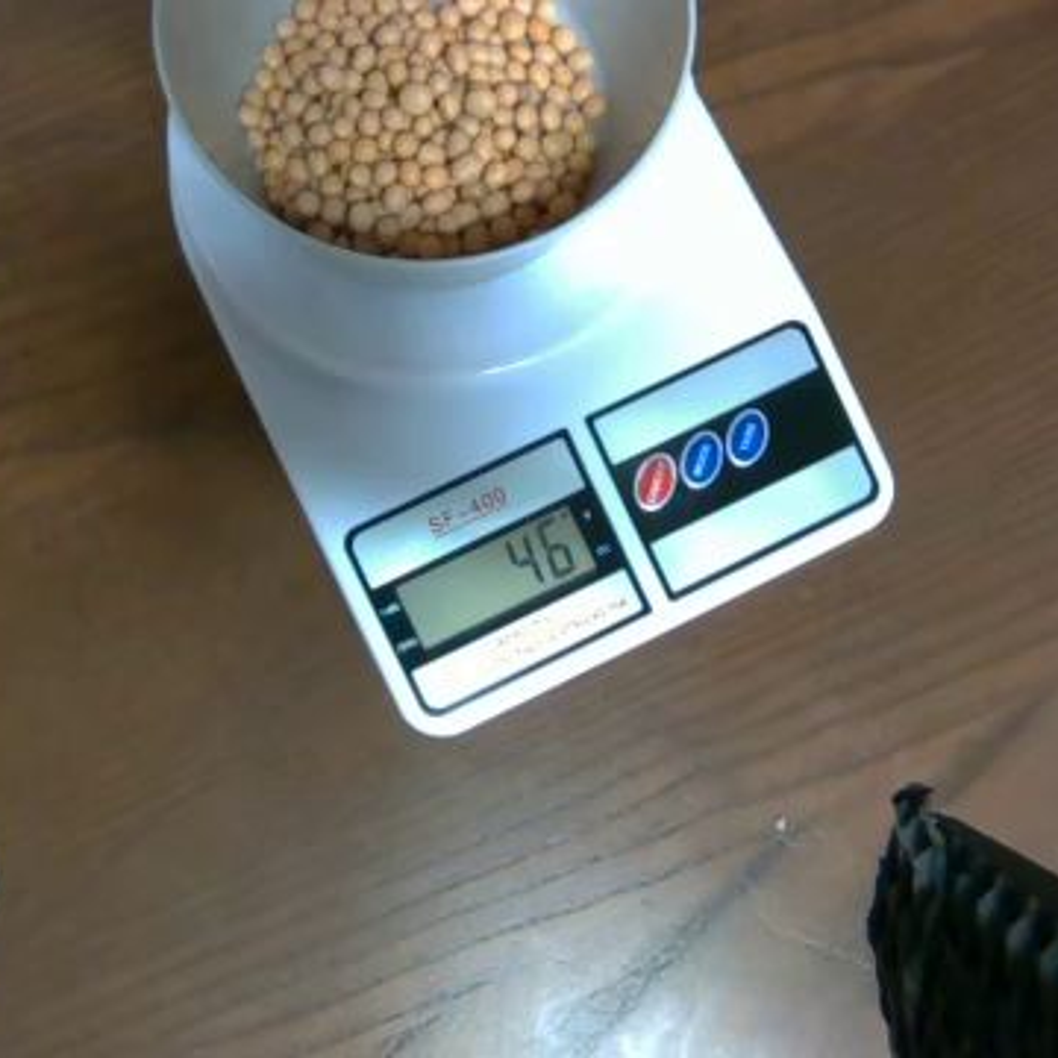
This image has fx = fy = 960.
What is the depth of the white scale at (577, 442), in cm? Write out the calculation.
Real size: about 15.0 cm
Opposite edges: (276, 445), (766, 217)
Size in pixels = sqrt((766 - 276)^2 + (445 - 217)^2) = 540 px
Depth = focal length * real size / size in pixels = 960 * 15.0 / 540 = 26.7 cm
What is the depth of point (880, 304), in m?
0.29
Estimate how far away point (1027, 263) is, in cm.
29.0
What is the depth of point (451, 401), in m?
0.26
